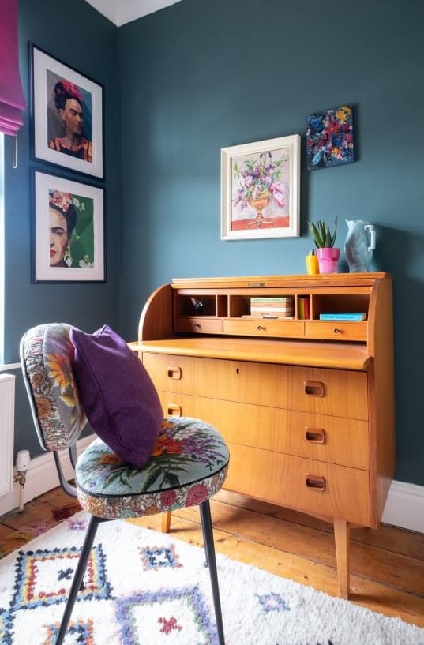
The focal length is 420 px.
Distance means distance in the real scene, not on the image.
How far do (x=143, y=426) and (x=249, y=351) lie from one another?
564mm

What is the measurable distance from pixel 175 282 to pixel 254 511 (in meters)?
1.14

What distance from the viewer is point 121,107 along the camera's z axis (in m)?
2.60

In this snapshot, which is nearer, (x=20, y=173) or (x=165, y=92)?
(x=20, y=173)

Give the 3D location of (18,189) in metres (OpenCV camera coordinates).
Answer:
(-0.91, -0.63, 1.99)

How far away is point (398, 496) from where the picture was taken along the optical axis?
1836 mm

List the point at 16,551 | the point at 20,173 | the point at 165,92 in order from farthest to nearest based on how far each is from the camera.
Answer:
the point at 165,92 > the point at 20,173 > the point at 16,551

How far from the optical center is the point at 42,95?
81.4 inches

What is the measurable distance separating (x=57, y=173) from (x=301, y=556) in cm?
209

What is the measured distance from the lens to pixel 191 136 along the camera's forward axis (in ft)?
7.65

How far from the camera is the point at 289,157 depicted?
79.6 inches

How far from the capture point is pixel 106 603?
1354mm

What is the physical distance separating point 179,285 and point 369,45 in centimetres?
135

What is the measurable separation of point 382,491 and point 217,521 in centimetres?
73

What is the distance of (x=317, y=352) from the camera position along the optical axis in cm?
151

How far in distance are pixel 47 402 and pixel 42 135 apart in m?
1.59

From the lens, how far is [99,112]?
2438 mm

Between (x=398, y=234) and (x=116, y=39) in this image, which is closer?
(x=398, y=234)

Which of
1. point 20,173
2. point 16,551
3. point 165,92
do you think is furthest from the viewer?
point 165,92

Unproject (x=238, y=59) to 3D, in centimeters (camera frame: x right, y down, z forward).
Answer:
(13, -136, 217)

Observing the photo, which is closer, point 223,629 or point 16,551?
point 223,629

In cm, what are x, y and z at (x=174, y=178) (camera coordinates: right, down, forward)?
(-22, -82, 240)

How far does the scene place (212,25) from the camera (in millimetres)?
2250
